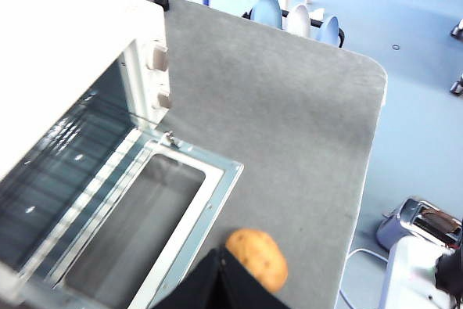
What's the remaining forward stroke to the potato, in inches? About 11.5 inches, forward only.
Looking down from my wrist, is the potato off to my left? Answer yes or no. No.
